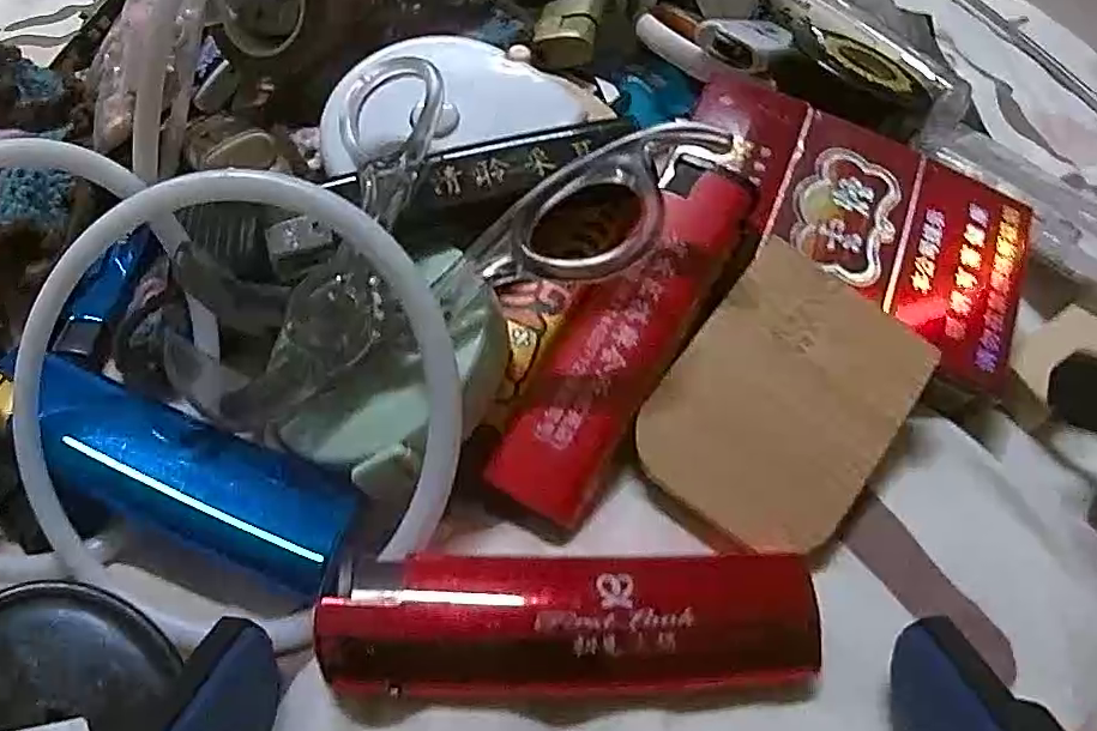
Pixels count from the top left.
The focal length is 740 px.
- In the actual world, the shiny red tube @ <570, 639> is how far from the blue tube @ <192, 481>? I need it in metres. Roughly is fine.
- 0.07 metres
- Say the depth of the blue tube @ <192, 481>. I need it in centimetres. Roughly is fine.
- 12 centimetres
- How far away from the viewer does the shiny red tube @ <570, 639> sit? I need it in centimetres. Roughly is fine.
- 11 centimetres
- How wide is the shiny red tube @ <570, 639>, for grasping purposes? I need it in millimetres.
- 23 millimetres
